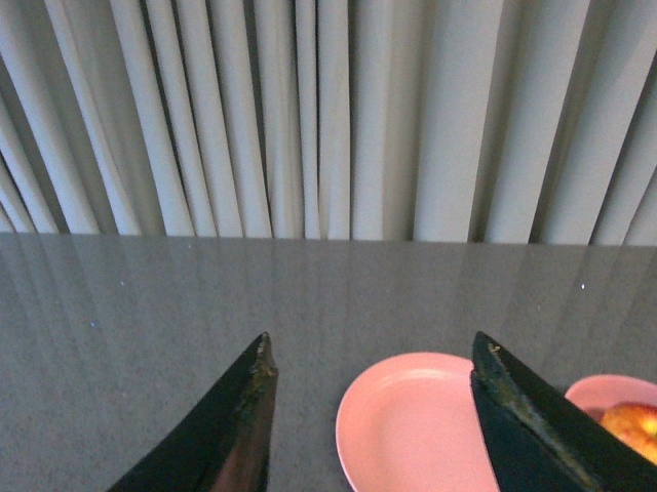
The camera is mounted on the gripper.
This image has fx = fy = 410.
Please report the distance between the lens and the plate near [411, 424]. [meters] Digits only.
0.391
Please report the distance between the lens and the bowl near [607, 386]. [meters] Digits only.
0.390
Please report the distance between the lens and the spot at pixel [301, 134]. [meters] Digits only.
0.626
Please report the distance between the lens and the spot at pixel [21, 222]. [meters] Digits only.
0.747
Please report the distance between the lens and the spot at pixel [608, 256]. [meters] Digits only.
0.692
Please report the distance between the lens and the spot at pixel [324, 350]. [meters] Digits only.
0.495
